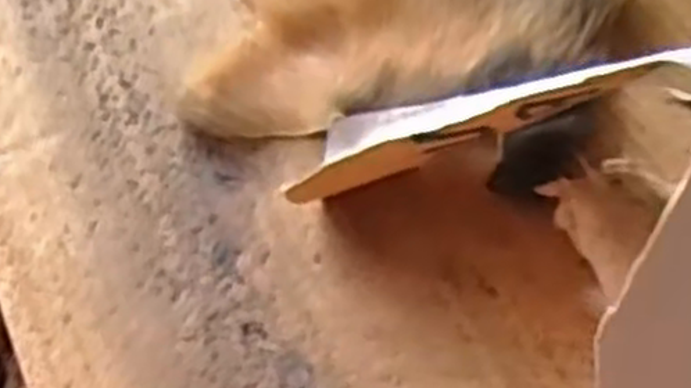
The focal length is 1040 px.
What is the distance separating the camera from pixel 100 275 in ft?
1.350

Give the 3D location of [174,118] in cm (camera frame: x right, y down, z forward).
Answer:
(-7.1, -3.2, 44.3)

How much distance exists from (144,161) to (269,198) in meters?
0.056

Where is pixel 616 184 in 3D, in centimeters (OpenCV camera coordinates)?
(10.1, -0.3, 37.8)

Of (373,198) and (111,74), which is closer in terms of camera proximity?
(373,198)

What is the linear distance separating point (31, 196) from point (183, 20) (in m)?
0.102

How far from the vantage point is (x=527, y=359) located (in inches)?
14.63

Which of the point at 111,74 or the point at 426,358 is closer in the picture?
the point at 426,358

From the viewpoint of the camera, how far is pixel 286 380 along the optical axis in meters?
0.380

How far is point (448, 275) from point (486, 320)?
0.076ft

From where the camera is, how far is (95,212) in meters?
0.427

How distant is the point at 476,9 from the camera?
0.436 meters

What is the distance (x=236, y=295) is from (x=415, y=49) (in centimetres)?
12.5

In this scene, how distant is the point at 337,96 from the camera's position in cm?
42.6

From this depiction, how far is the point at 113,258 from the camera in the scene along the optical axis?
1.364 feet

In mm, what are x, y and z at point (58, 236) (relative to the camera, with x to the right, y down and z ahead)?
(-111, 16, 422)

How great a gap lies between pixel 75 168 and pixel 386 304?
142 millimetres

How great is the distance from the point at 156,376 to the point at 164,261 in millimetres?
46

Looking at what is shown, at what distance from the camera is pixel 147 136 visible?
0.441m

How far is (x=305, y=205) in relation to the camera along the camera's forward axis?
41.4cm
